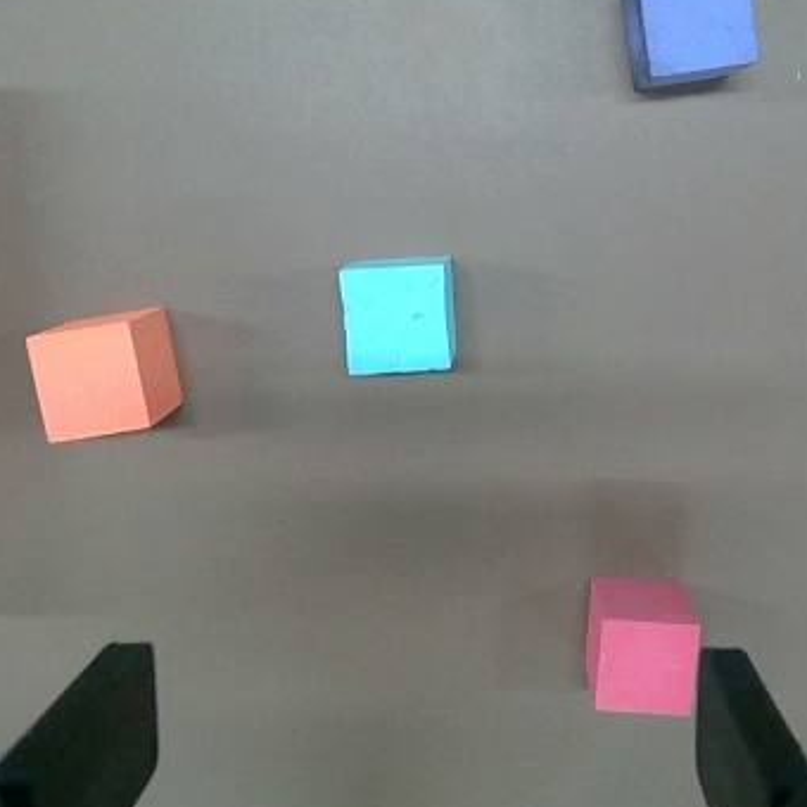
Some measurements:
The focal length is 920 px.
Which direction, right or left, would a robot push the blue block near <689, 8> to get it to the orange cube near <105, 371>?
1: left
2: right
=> 1: left
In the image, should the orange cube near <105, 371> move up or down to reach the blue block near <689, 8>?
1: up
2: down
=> 1: up
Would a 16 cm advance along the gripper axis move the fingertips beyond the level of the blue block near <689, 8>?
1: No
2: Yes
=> 1: No
